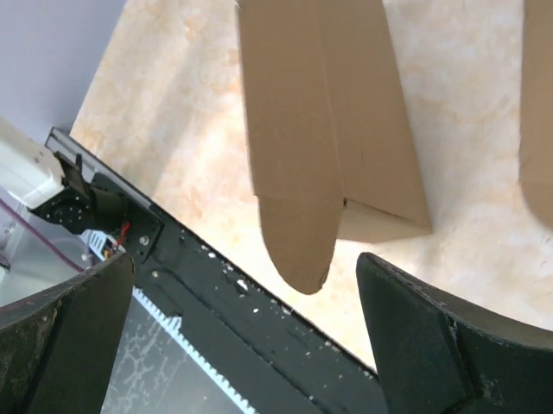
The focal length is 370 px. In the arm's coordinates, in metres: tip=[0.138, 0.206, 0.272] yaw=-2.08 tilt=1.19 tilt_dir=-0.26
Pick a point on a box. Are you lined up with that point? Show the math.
Box: pixel (336, 177)
Going straight down, the gripper lands at: (300, 270)
Gap right in the picture ≈ 0.016 m
Gap up in the picture ≈ 0.054 m
Picture right, in the arm's axes = (cos(yaw), sin(yaw)) = (cos(-2.08), sin(-2.08)) = (-0.487, -0.873)
Picture up, in the arm's axes = (-sin(yaw), cos(yaw)) = (0.873, -0.487)
Move = gap right × picture right + gap up × picture up = 0.016 × (-0.487, -0.873) + 0.054 × (0.873, -0.487) = (0.039, -0.040) m
New position = tip + move = (0.138, 0.206) + (0.039, -0.040) = (0.177, 0.166) m
Distance to move = √(0.039² + (-0.040)²) = 0.056 m
Lined up (within 0.02 m)? 0.056 ≥ 0.02, so no
